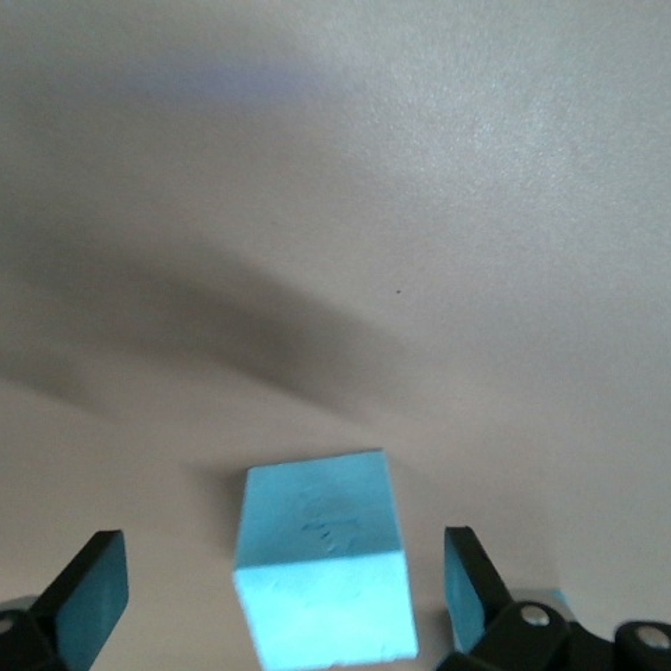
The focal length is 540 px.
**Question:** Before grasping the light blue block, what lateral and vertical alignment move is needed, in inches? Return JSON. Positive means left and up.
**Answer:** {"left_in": -0.5, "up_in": -1.0}

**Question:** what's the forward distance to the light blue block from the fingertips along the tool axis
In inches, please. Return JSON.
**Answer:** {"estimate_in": 0.9}

